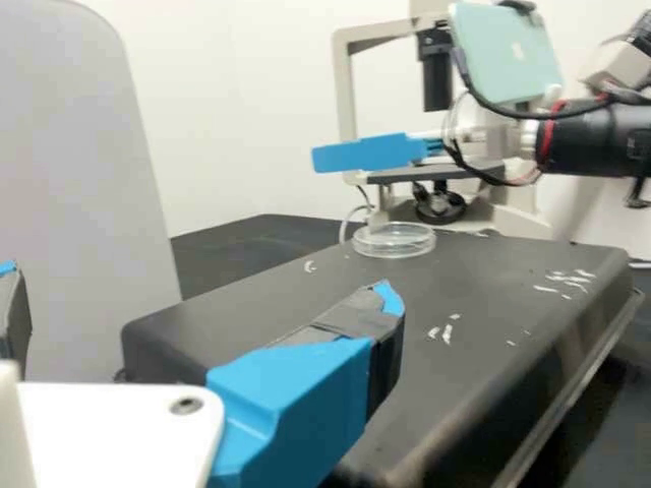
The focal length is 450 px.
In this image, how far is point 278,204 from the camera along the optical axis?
118.1cm

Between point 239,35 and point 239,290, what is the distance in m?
0.94

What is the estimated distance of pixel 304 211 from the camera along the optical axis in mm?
1126

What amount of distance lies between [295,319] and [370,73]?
725mm

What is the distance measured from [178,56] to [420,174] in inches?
29.19

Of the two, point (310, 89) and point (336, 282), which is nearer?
point (336, 282)

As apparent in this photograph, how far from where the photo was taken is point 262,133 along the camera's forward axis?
115.4 cm

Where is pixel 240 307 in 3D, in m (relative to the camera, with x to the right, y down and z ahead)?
(-0.062, 0.046, 0.340)

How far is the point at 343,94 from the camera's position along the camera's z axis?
0.62m

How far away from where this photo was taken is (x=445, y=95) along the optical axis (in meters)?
0.59

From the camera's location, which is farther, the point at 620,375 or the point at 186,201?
the point at 186,201

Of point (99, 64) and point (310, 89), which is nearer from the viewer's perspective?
point (99, 64)

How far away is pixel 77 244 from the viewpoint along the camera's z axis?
33.7 cm

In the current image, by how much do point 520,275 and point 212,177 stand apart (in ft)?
3.02

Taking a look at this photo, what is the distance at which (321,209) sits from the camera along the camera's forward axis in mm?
1087

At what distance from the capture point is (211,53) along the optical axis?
3.632 feet

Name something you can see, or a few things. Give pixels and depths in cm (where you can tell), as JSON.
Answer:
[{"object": "clear petri dish", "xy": [393, 240]}, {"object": "black box", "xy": [487, 304], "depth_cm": 30.0}]

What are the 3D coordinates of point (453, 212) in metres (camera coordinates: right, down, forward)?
(0.168, -0.042, 0.588)
